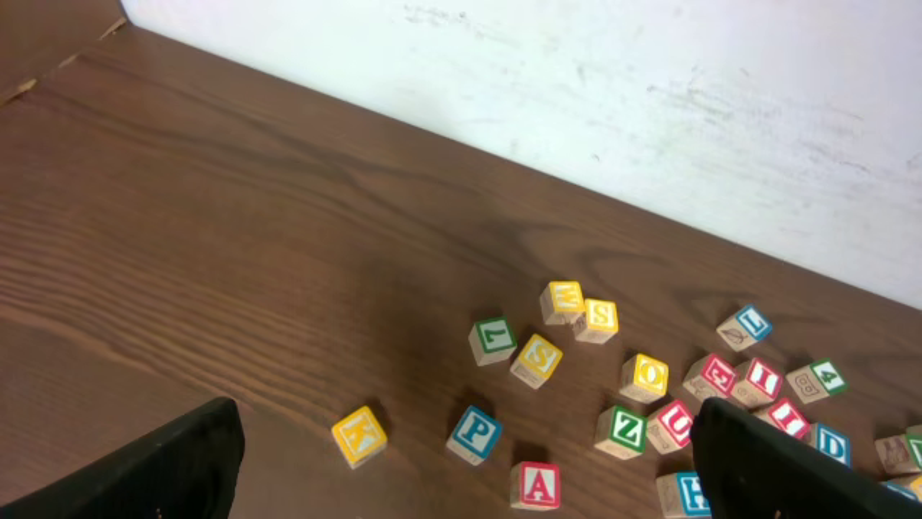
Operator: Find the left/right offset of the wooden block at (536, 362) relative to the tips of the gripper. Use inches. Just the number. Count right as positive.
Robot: +2.4
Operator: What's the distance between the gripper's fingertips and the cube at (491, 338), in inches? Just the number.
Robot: 12.0
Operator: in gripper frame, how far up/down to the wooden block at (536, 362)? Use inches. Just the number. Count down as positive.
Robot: +7.0
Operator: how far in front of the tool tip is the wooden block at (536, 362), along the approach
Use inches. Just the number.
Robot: 9.6
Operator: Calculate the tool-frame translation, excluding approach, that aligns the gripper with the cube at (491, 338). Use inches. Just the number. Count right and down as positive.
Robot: [+0.9, +6.4]
